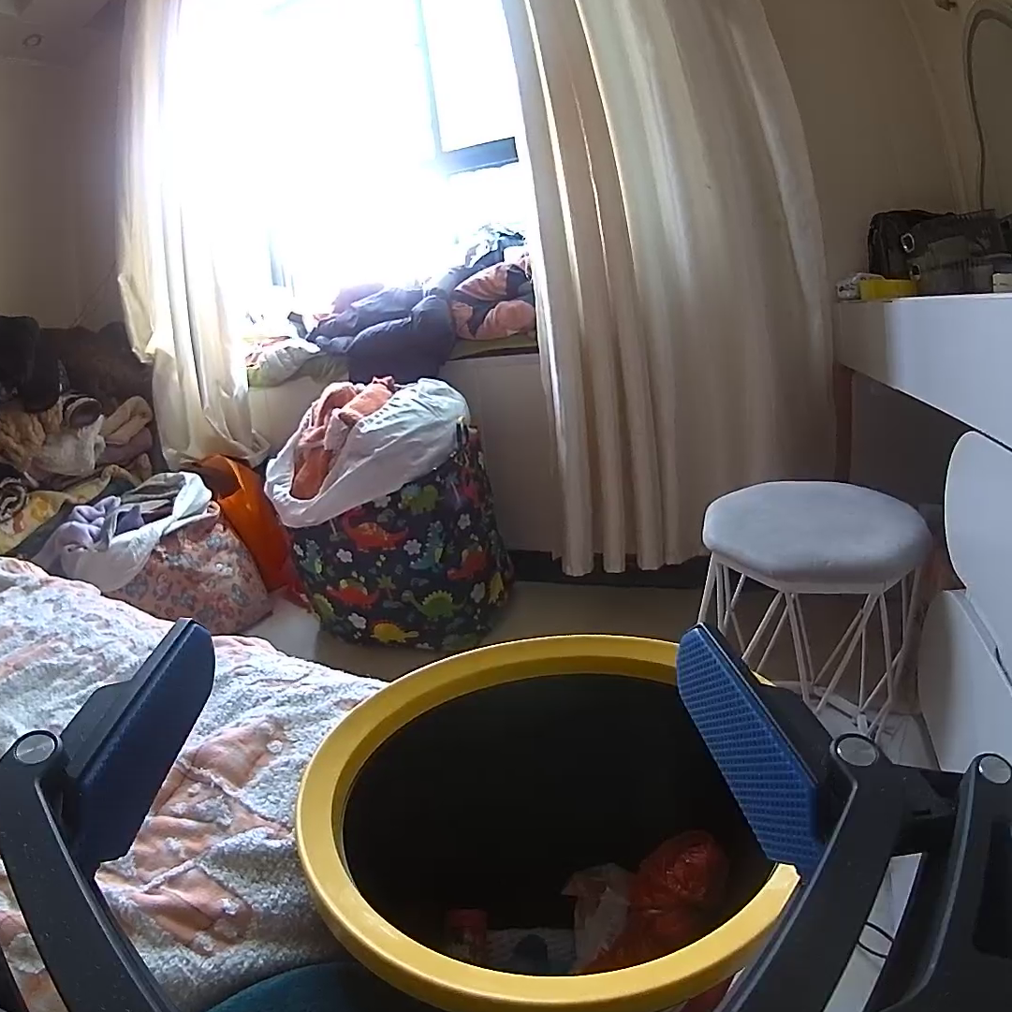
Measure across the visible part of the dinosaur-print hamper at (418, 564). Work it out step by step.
True span ≈ 50.1 cm
Endpoints: (322, 621), (494, 521)
Span in pixels = √((494 − 322)² + (621 − 521)²) = 199 px
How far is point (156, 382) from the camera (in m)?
1.835
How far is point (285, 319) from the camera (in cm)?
216.5
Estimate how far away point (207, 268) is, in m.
1.683
